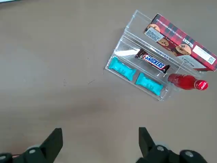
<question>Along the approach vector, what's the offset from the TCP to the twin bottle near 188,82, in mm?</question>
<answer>Around 267mm to go.</answer>
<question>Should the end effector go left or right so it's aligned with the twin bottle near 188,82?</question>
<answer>Right.</answer>
